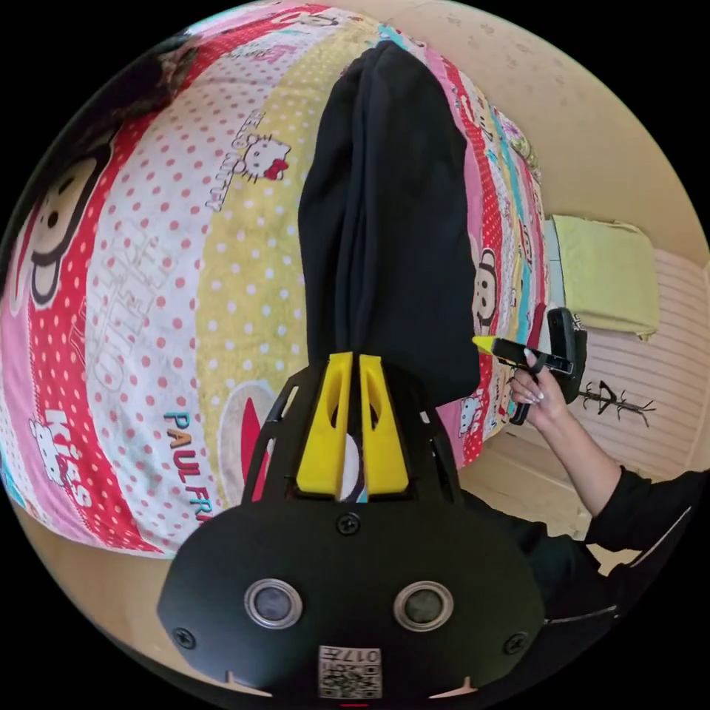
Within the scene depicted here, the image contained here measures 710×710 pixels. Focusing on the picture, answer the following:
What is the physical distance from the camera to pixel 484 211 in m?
0.323

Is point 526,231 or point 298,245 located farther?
point 526,231

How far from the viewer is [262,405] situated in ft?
0.526

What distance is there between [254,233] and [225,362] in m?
0.102

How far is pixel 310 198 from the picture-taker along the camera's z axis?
14.7 centimetres

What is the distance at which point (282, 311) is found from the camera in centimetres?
15.7

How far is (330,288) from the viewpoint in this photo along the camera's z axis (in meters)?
0.175

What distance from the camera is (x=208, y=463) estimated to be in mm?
136

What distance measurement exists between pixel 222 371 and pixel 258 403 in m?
0.039

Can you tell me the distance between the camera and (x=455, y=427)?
338mm

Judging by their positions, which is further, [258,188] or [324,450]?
[258,188]

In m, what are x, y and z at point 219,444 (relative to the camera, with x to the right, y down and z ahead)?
(-0.114, 0.068, 0.141)

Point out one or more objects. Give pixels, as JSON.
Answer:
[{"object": "cartoon-print bedspread", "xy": [148, 281]}, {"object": "black pants", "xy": [384, 222]}]

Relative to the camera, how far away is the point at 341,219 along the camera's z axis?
0.541 feet

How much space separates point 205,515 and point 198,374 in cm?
13.8

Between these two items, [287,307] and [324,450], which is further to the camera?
[287,307]

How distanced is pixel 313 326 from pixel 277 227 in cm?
8.9

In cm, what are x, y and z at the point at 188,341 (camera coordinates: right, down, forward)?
(-12.3, -1.5, 12.1)
